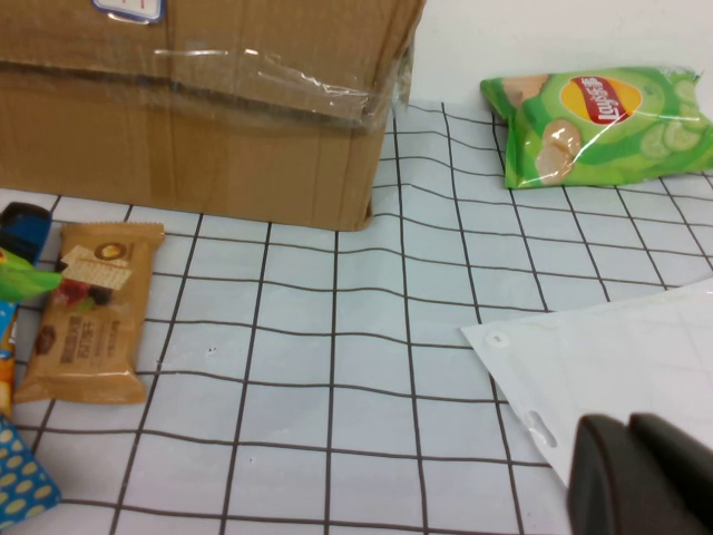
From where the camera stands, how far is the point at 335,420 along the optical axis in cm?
36.6

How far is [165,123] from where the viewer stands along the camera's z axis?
0.415 metres

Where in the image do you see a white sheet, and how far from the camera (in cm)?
[603,358], 43.1 cm

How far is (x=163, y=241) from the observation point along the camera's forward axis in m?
0.438

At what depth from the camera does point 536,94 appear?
22.11 inches

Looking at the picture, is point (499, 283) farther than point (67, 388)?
Yes

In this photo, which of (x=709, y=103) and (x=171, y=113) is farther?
(x=709, y=103)

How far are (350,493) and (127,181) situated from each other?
0.257 meters

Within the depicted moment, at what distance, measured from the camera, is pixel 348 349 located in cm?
40.3

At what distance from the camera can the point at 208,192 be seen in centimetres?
45.7

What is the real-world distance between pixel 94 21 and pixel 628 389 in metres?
0.373

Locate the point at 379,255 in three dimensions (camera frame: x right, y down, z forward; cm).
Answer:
(1.8, -1.8, 47.0)

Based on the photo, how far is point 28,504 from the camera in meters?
0.284

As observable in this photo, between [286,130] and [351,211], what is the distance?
0.254ft

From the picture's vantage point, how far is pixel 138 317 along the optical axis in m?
0.382

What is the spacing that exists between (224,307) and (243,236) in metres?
0.068

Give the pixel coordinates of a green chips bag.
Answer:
(603, 116)

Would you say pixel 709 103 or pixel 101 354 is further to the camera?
pixel 709 103

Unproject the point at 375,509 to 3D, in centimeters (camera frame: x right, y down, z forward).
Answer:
(1.1, 11.2, 33.3)
